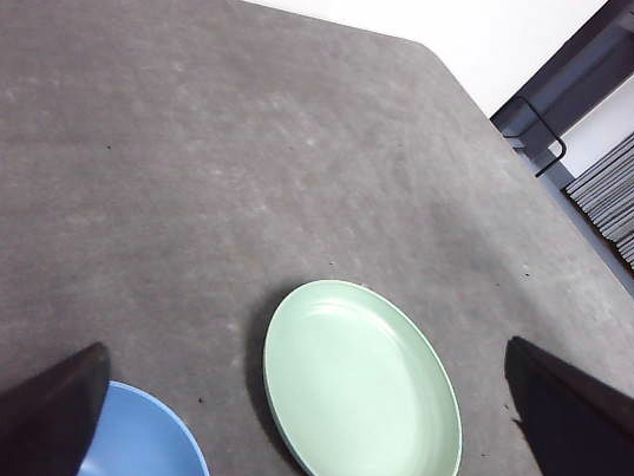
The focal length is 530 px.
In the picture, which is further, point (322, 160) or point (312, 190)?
point (322, 160)

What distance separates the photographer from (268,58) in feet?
2.417

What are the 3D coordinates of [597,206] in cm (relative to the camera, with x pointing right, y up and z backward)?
(171.7, 19.6, -331.5)

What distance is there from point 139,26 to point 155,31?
1.8cm

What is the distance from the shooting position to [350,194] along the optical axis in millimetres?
653

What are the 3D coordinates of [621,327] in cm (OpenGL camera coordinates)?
(47.2, -13.9, -84.6)

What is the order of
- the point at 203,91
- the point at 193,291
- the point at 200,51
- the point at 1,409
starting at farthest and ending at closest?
the point at 200,51
the point at 203,91
the point at 193,291
the point at 1,409

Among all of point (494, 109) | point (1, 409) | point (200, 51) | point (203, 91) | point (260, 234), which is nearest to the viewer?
point (1, 409)

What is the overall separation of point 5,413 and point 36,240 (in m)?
0.336

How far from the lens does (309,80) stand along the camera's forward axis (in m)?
0.762

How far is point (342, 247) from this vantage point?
58.4cm

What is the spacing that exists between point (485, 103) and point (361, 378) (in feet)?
3.785

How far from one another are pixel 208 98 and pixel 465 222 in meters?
0.399

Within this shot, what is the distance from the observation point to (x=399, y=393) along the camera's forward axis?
492mm

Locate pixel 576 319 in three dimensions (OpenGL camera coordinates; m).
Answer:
(0.373, -0.117, -0.782)

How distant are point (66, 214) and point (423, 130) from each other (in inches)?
24.03

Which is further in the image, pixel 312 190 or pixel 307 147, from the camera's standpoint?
pixel 307 147

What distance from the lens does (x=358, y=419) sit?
1.465 ft

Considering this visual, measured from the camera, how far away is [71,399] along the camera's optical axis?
0.345 feet

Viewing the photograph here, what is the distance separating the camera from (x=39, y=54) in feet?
1.646

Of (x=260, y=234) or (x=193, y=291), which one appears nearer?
(x=193, y=291)

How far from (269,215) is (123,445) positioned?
27.5 centimetres

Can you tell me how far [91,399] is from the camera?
0.113m
